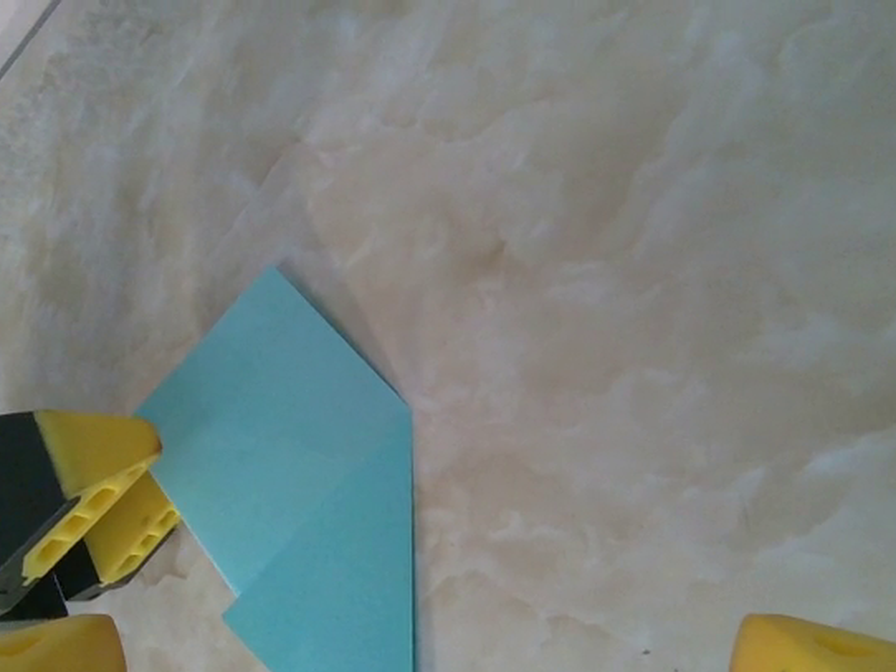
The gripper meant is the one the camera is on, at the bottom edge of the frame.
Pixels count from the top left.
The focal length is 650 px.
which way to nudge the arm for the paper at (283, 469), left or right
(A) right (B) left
(B) left
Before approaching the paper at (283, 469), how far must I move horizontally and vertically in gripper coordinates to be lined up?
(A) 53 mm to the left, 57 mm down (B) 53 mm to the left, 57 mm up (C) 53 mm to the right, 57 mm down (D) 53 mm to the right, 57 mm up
(A) 53 mm to the left, 57 mm down
